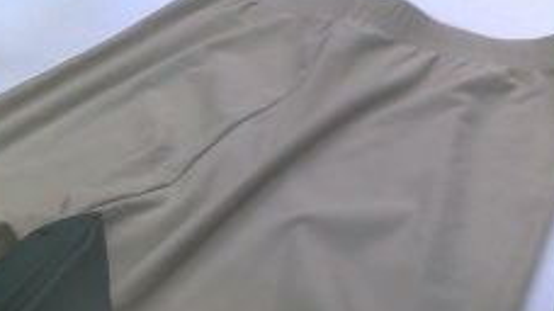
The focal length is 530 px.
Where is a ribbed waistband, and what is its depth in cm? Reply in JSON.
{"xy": [363, 3], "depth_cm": 35.5}
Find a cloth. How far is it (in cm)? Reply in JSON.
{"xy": [314, 146], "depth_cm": 26.5}
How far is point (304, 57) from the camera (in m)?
0.331
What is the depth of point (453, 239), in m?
0.215
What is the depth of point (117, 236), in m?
0.226
